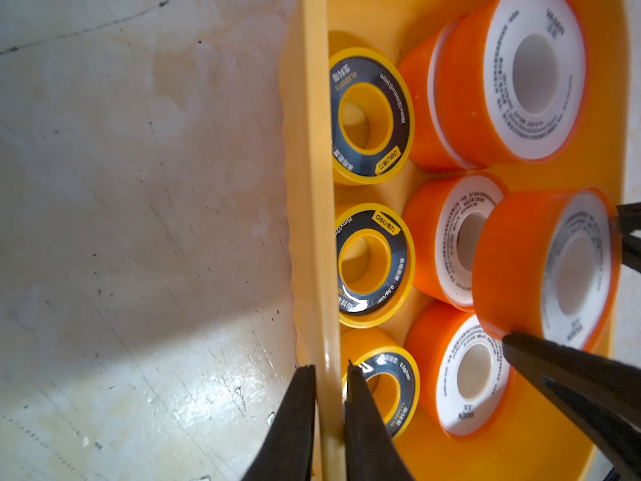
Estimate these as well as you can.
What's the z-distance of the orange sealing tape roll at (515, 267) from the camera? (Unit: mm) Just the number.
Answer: 108
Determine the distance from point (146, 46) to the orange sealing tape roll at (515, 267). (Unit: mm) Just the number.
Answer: 162
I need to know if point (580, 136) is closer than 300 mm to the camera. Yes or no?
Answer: Yes.
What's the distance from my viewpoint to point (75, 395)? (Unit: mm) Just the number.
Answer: 100
